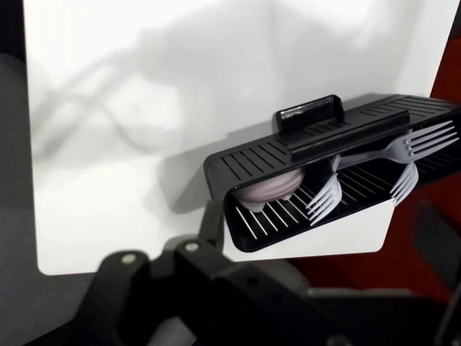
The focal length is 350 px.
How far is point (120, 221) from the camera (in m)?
0.374
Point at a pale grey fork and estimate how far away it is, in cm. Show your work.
Location: (417, 144)
Edge pixels: (393, 139), (402, 163)
Apparent span = sqrt((402 - 393)^2 + (163 - 139)^2) = 26 px
Actual span ≈ 2.3 cm
Distance = focal length * actual span / apparent span = 350 * 2.3 / 26 = 31.0 cm
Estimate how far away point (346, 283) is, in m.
0.761
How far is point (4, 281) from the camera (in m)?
0.599
